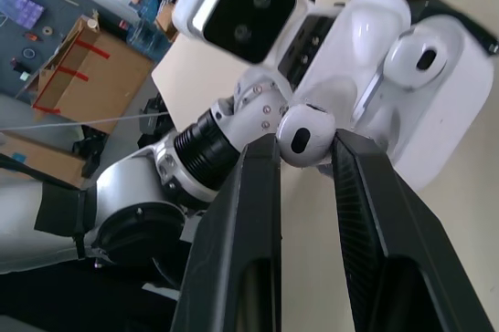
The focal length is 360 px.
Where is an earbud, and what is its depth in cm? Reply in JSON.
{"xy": [415, 60], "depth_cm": 12.0}
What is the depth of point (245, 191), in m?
0.068
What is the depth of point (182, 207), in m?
0.281
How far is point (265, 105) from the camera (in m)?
0.255
